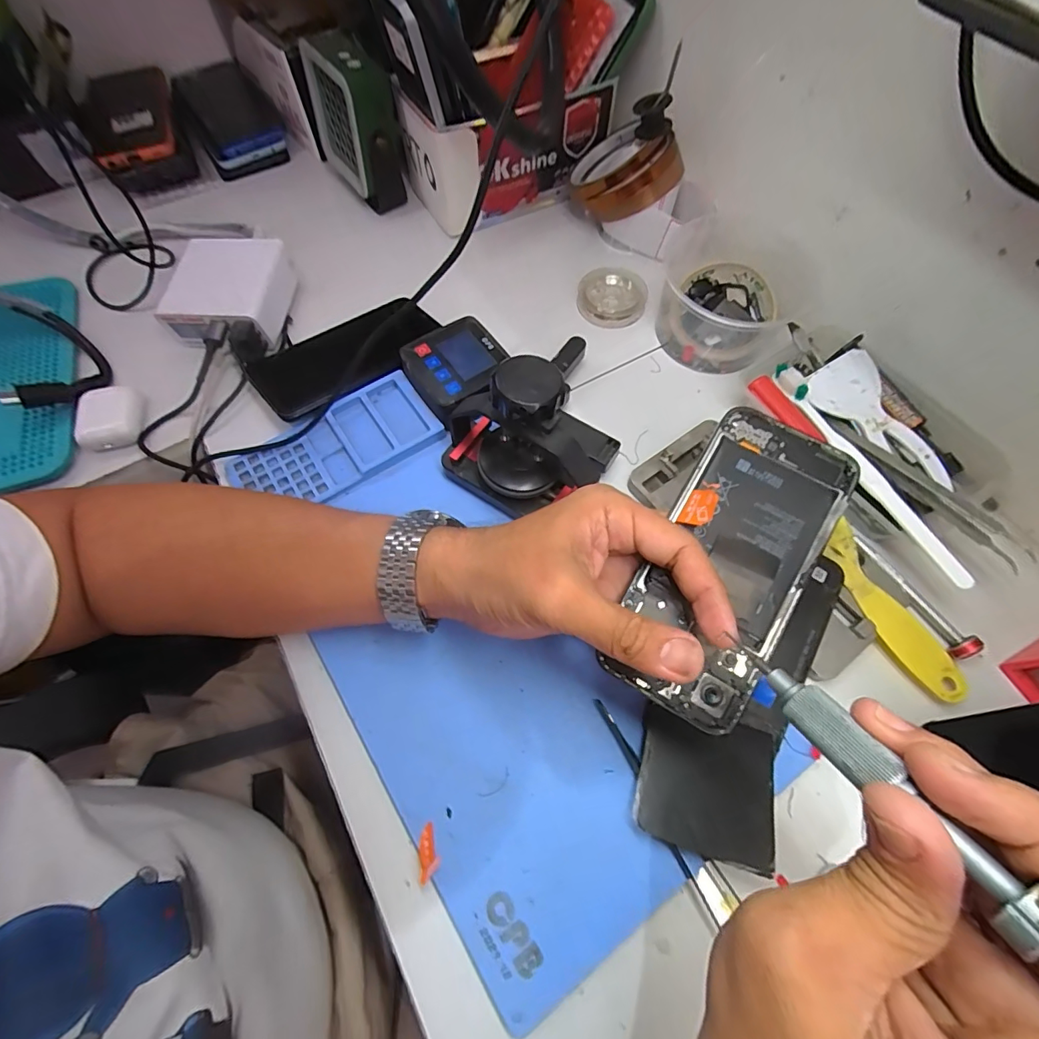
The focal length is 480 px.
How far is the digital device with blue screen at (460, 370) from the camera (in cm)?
36.7
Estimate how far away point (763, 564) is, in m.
0.23
